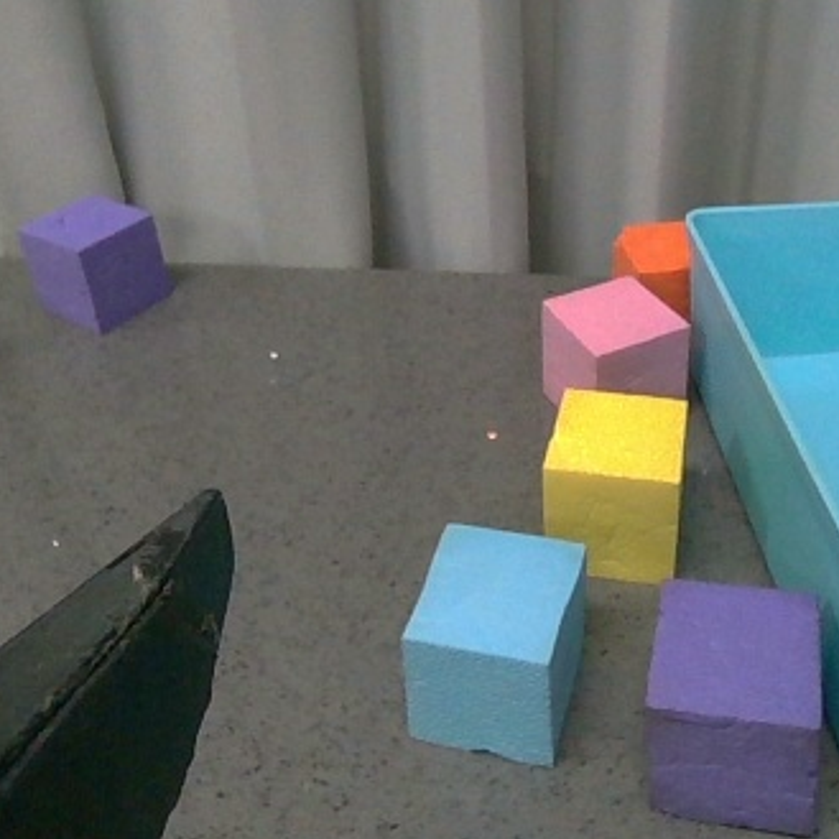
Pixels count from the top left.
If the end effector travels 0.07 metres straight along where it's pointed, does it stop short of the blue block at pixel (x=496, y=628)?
yes
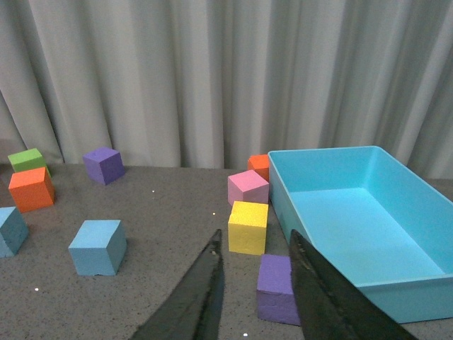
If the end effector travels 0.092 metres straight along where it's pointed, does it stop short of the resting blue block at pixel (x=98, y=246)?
yes
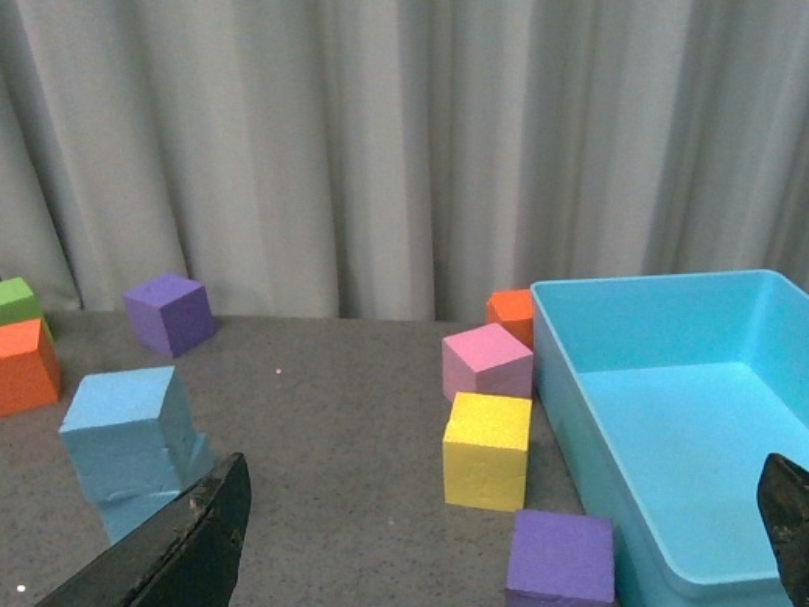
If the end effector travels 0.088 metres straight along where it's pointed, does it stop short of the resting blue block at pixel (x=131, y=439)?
yes
